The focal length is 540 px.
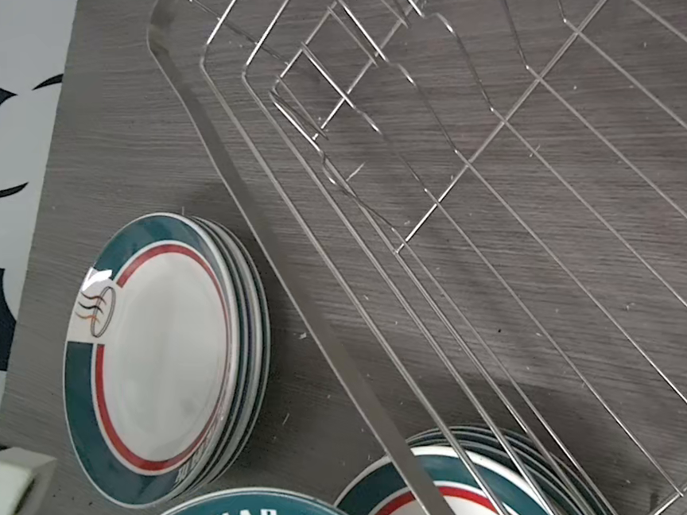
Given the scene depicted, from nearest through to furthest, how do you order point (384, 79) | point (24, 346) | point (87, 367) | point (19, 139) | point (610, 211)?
1. point (610, 211)
2. point (384, 79)
3. point (87, 367)
4. point (24, 346)
5. point (19, 139)

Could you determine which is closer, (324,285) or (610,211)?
(610,211)

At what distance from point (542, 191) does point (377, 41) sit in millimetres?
174

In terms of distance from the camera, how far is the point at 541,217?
0.988 feet

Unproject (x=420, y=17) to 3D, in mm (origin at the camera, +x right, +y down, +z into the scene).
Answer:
(56, -161, 378)

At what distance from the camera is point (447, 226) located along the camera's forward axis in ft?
1.127

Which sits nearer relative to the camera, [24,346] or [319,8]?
[319,8]

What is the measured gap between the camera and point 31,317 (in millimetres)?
662

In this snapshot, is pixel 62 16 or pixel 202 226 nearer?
pixel 202 226

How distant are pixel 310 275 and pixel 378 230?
6.9cm

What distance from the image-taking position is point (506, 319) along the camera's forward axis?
12.18 inches

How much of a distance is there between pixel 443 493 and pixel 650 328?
0.137 metres

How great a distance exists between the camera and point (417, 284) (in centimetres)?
35.0

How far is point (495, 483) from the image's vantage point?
251 mm

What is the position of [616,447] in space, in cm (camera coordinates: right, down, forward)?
(14.4, 9.5, 25.9)

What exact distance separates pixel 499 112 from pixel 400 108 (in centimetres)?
7.9

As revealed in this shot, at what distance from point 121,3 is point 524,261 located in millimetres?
524

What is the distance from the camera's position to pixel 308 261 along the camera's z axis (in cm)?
41.8

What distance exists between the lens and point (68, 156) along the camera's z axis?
2.150ft

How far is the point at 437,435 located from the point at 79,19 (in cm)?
60.7

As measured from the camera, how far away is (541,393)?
0.950 feet

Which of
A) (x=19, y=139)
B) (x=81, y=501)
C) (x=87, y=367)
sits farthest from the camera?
(x=19, y=139)

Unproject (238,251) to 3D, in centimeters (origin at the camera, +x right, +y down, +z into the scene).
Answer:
(-7.0, -0.4, 42.3)
